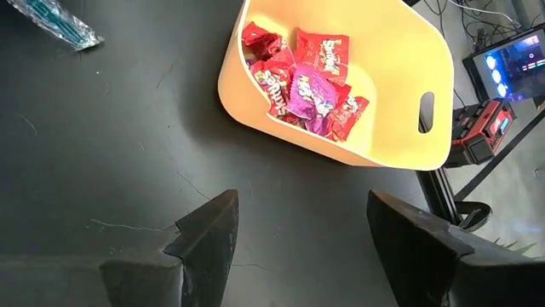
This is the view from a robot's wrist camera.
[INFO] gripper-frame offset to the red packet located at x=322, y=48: right 1.9 inches / up 2.3 inches / forward 11.3 inches
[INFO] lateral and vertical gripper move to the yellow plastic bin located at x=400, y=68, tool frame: right 6.5 inches / up 1.3 inches
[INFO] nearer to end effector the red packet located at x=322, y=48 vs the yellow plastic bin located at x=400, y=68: the red packet
